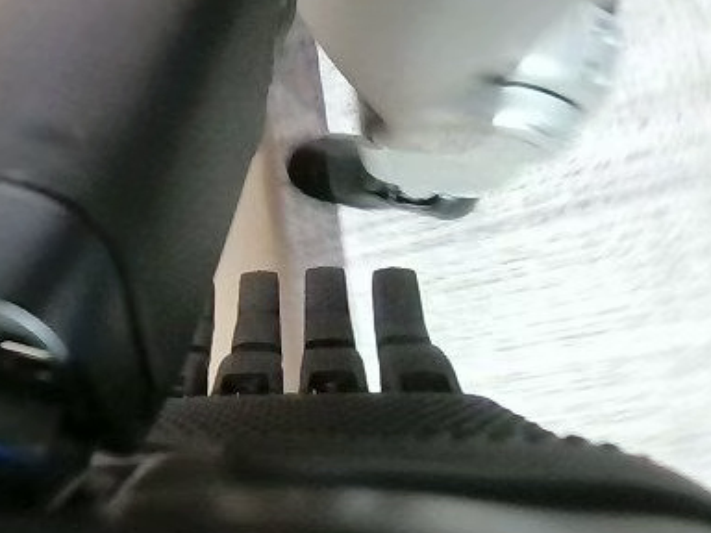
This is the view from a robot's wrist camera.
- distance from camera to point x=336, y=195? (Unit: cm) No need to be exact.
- That's 64 cm.
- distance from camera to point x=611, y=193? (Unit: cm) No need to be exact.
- That's 64 cm.
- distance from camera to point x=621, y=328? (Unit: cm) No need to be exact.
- That's 65 cm.
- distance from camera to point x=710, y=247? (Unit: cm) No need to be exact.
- That's 64 cm.
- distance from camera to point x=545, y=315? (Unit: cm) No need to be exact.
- That's 65 cm.
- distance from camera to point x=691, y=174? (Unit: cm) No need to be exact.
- That's 64 cm.
